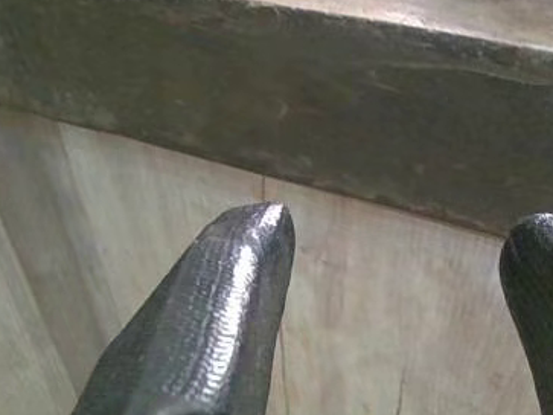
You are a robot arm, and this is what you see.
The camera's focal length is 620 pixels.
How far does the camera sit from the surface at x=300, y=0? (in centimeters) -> It's about 22.3 cm away.
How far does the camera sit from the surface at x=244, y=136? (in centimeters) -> It's about 26.4 cm away.
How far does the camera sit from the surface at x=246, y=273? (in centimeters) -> It's about 7.6 cm away.
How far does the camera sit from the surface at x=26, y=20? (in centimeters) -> It's about 28.8 cm away.
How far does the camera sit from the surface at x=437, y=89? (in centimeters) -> It's about 20.5 cm away.
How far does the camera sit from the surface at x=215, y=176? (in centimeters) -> It's about 31.6 cm away.
